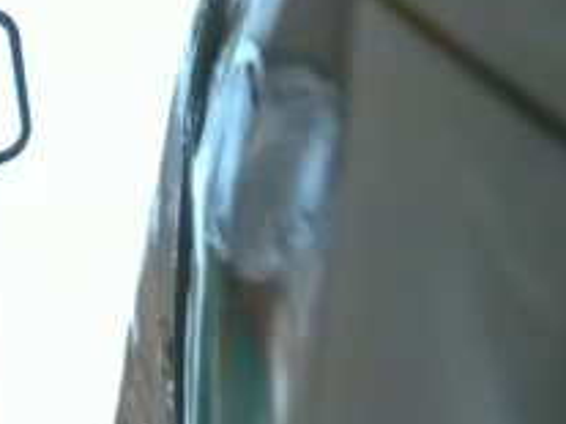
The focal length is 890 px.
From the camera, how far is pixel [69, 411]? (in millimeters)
~536 mm

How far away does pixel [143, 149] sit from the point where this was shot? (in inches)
~17.5 in

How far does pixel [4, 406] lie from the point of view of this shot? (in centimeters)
~55.8 cm

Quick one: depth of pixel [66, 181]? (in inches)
~18.5 in

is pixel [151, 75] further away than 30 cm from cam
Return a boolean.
true

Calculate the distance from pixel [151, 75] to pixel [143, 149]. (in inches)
~1.5 in

